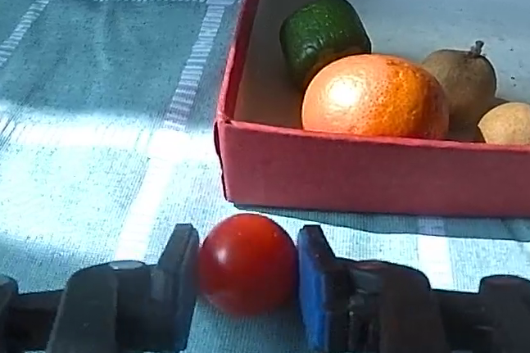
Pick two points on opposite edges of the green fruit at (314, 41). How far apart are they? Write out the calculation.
True size: about 3.1 cm
Opposite edges: (284, 59), (358, 17)
Apparent size = sqrt((358 - 284)^2 + (59 - 17)^2) = 85 px
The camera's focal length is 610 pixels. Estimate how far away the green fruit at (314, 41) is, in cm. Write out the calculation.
Distance from the camera = focal length * true size / apparent size = 610 * 3.1 / 85 = 22.2 cm
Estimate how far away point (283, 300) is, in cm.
14.5
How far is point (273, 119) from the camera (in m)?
0.21
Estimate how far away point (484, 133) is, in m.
0.18
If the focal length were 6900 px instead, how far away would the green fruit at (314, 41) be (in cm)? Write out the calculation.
Distance from the camera = focal length * true size / apparent size = 6900 * 3.1 / 85 = 251.6 cm
